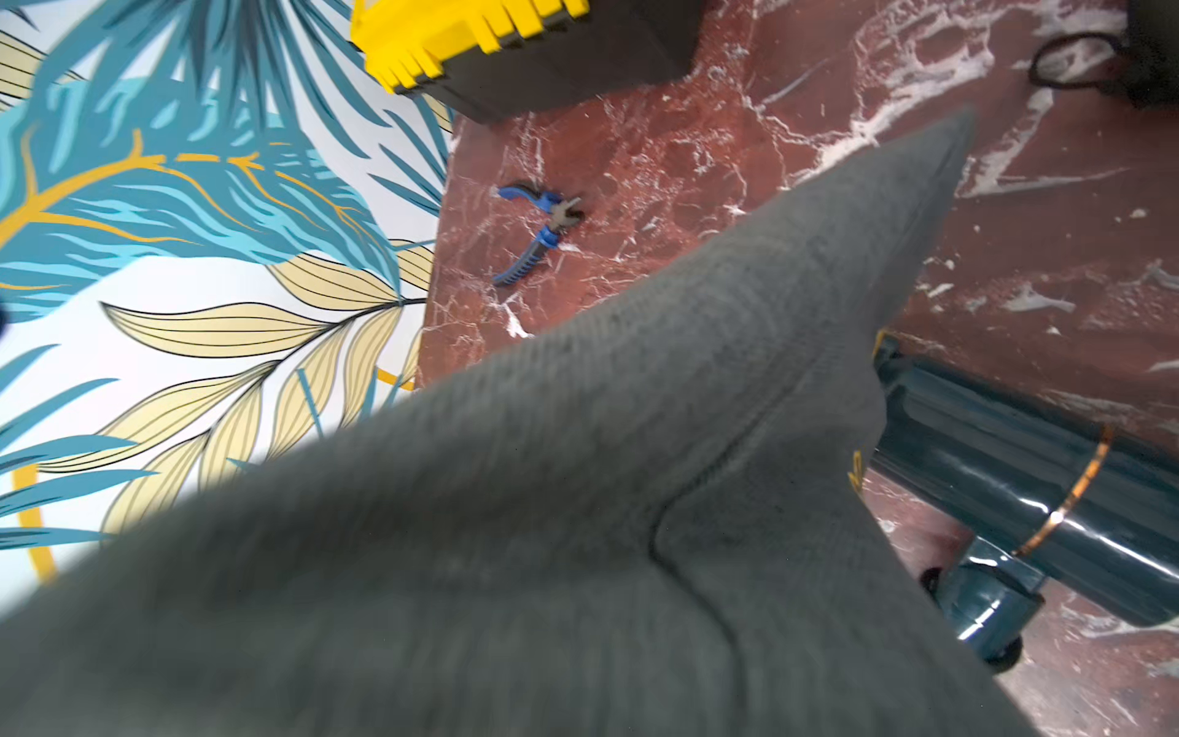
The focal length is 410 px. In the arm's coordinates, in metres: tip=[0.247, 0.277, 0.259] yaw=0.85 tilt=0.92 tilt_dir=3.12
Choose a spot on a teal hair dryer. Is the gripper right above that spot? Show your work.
Teal hair dryer: at (1022, 471)
Spot straight below the gripper: (819, 502)
Offset right in the picture ≈ 0.092 m
Offset up in the picture ≈ 0.025 m
Picture right, in the arm's axes = (cos(yaw), sin(yaw)) = (cos(0.85), sin(0.85)) = (0.660, 0.751)
Picture up, in the arm's axes = (-sin(yaw), cos(yaw)) = (-0.751, 0.660)
Move = offset right × picture right + offset up × picture up = 0.092 × (0.660, 0.751) + 0.025 × (-0.751, 0.660) = (0.042, 0.086) m
Goal = tip + move = (0.247, 0.277) + (0.042, 0.086) = (0.289, 0.363) m
Distance to move = √(0.042² + 0.086²) = 0.096 m
Lined up (within 0.02 m)? 0.096 ≥ 0.02, so no
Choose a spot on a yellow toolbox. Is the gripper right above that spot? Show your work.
Yellow toolbox: at (466, 33)
Spot straight below the gripper: (819, 502)
Offset right in the picture ≈ -0.206 m
Offset up in the picture ≈ 0.358 m
Picture right, in the arm's axes = (cos(yaw), sin(yaw)) = (cos(0.85), sin(0.85)) = (0.660, 0.751)
Picture up, in the arm's axes = (-sin(yaw), cos(yaw)) = (-0.751, 0.660)
Move = offset right × picture right + offset up × picture up = -0.206 × (0.660, 0.751) + 0.358 × (-0.751, 0.660) = (-0.405, 0.082) m
Goal = tip + move = (0.247, 0.277) + (-0.405, 0.082) = (-0.158, 0.359) m
Distance to move = √((-0.405)² + 0.082²) = 0.413 m
Lined up (within 0.02 m)? 0.413 ≥ 0.02, so no
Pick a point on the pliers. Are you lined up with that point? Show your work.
Pliers: at (540, 239)
Spot straight below the gripper: (819, 502)
Offset right in the picture ≈ -0.246 m
Offset up in the picture ≈ 0.243 m
Picture right, in the arm's axes = (cos(yaw), sin(yaw)) = (cos(0.85), sin(0.85)) = (0.660, 0.751)
Picture up, in the arm's axes = (-sin(yaw), cos(yaw)) = (-0.751, 0.660)
Move = offset right × picture right + offset up × picture up = -0.246 × (0.660, 0.751) + 0.243 × (-0.751, 0.660) = (-0.345, -0.024) m
Goal = tip + move = (0.247, 0.277) + (-0.345, -0.024) = (-0.098, 0.253) m
Distance to move = √((-0.345)² + (-0.024)²) = 0.346 m
Lined up (within 0.02 m)? 0.346 ≥ 0.02, so no
